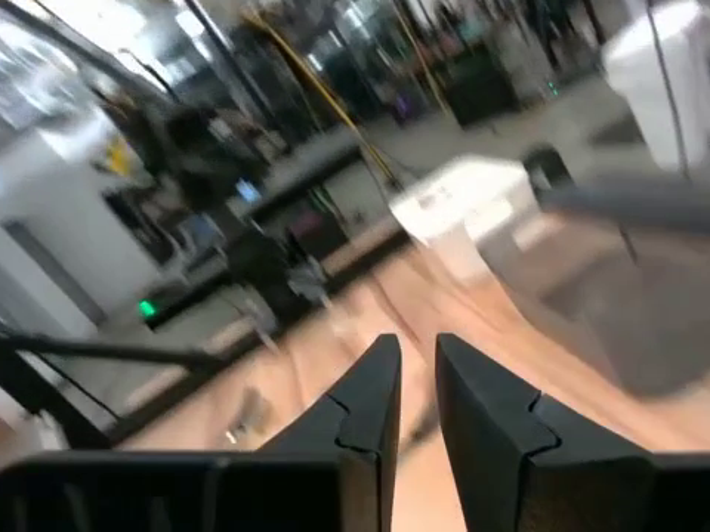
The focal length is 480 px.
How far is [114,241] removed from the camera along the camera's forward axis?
495.8 centimetres

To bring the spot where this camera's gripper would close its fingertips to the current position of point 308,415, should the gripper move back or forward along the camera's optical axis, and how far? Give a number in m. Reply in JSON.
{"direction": "back", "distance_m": 0.041}

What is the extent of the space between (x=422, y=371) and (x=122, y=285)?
5.137 meters

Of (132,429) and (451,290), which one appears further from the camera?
(132,429)

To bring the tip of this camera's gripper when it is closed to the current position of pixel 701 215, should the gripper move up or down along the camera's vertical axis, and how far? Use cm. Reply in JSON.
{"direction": "up", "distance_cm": 6.1}

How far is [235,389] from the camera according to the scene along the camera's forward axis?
2.213 ft

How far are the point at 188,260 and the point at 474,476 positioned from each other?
4.323ft

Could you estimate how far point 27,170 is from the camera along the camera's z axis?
14.919 ft

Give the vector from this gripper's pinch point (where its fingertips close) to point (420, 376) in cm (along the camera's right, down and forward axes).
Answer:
(4.8, 8.6, 34.8)

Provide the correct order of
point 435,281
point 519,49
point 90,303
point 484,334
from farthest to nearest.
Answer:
point 90,303
point 519,49
point 435,281
point 484,334

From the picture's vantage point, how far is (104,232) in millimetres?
4921

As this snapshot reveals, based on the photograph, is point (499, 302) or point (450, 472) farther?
point (499, 302)

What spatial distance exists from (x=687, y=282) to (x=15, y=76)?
5.292 meters

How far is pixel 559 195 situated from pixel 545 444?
43.4 centimetres

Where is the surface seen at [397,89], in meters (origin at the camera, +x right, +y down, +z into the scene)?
(0.428, -1.771, 4.787)

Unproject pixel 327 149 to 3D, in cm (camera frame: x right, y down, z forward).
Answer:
(-6.9, -30.1, 124.7)

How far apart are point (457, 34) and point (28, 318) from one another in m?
4.771

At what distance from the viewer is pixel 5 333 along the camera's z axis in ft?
2.207

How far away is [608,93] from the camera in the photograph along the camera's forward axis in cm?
343.1

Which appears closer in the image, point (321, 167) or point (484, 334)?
point (484, 334)

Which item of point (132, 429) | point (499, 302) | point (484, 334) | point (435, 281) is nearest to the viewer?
point (484, 334)

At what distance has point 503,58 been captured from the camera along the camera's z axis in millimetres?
4579

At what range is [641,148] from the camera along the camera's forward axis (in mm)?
2414

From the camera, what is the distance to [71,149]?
15.353 feet

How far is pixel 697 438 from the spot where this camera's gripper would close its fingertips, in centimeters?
24.7

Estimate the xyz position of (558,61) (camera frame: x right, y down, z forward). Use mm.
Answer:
(1928, -1941, 4432)

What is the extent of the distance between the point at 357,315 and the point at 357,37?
4537mm
